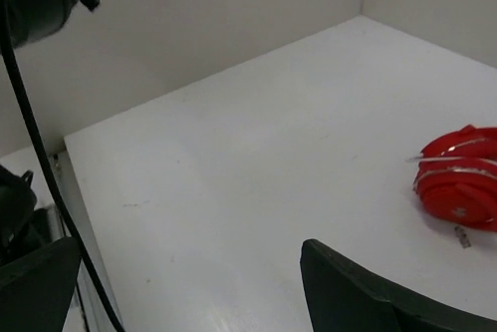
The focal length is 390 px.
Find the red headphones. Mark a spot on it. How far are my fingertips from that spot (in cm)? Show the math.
Where the fingertips would meet: pixel (187, 247), depth: about 14.9 cm
Red headphones: pixel (463, 186), depth: about 40.1 cm
Ahead = object depth - fingertip depth = 40.1 - 14.9 = 25.2 cm
Right of the fingertips: about 27.6 cm
Down from the fingertips: about -2.9 cm
Distance = sqrt(ahead^2 + right^2 + down^2) = sqrt(25.2^2 + 27.6^2 + (-2.9)^2) = 37.5 cm
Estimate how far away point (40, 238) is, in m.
0.510
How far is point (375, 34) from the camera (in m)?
0.791
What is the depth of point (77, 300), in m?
0.478
